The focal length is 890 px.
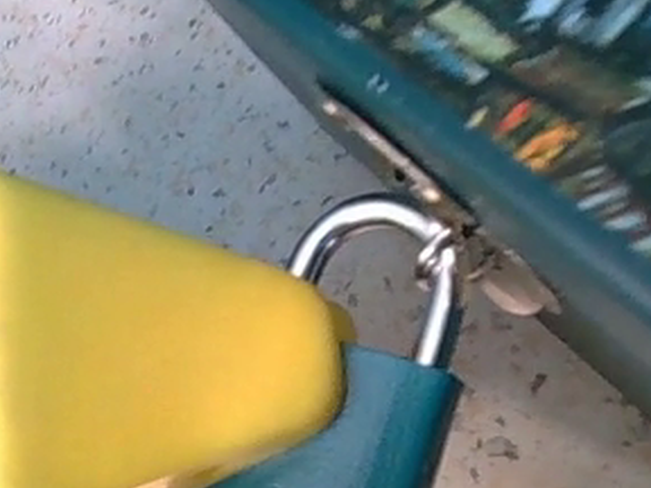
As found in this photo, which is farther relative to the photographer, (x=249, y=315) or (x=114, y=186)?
(x=114, y=186)

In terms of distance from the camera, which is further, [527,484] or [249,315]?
[527,484]

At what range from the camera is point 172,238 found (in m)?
0.084

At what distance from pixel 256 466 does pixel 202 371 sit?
0.013 meters

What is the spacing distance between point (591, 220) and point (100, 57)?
0.209 meters

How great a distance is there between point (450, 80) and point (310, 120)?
0.122m

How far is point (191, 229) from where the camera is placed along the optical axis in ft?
0.660

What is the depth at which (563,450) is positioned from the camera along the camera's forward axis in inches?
5.32

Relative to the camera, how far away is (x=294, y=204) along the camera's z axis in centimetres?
18.6

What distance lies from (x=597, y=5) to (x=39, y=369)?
0.053m

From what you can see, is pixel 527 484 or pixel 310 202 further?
pixel 310 202

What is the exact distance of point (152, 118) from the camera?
22.5cm

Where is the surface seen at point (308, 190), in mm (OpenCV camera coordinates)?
(-4, -11, 186)

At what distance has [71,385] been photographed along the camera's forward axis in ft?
0.250

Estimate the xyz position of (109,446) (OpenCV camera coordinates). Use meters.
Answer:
(-0.019, 0.018, 0.076)

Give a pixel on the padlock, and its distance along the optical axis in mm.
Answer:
(335, 475), 85 mm

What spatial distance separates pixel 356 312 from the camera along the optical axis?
0.167 metres

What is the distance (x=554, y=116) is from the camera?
67 mm
